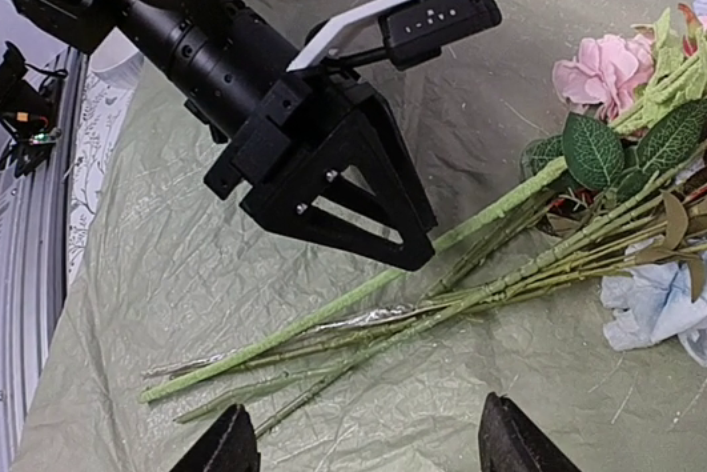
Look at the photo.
If this image were split down the middle into two tiles, which tile would hold the pink bloom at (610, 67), left or right? right
Would it be wrong to say the gripper is to the right of the pink bloom in the wrist camera image? yes
